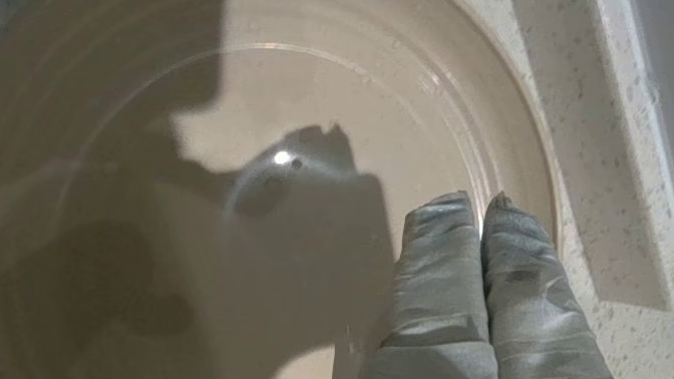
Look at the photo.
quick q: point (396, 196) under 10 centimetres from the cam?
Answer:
no
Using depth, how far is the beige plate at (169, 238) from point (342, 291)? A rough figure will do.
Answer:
around 6 centimetres
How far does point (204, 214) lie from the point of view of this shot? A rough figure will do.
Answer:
around 21 centimetres
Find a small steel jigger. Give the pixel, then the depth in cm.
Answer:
not visible
